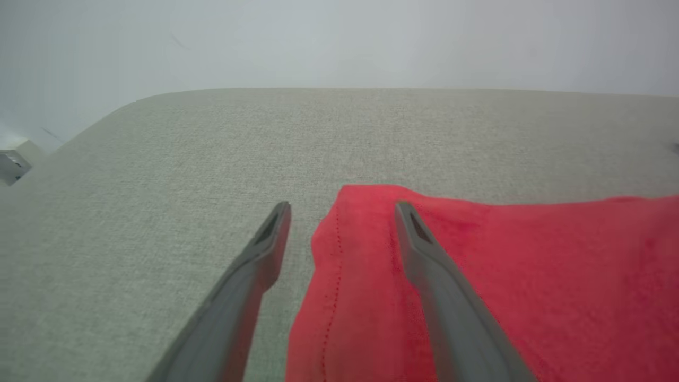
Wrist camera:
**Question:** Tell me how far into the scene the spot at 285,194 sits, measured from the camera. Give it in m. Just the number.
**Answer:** 0.167

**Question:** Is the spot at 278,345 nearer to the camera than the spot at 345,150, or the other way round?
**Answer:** spot at 278,345

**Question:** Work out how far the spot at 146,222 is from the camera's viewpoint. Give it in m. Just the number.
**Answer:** 0.159

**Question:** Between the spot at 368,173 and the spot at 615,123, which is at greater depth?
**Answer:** spot at 615,123

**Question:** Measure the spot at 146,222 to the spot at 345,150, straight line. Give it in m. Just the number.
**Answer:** 0.141

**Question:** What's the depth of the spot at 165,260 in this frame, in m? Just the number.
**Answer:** 0.139

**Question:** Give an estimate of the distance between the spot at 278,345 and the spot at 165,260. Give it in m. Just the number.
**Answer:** 0.081

